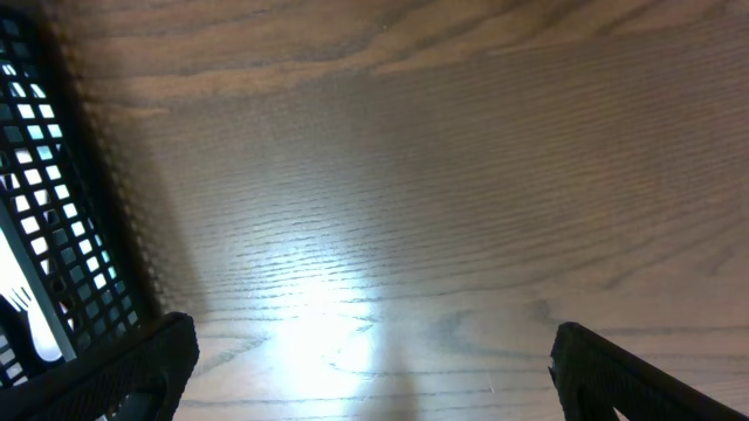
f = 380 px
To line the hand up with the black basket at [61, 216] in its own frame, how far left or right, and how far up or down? 18.9 centimeters left, 2.8 centimeters down
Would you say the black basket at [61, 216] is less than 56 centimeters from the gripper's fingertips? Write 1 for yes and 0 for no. 1
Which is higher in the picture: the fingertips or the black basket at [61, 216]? the black basket at [61, 216]
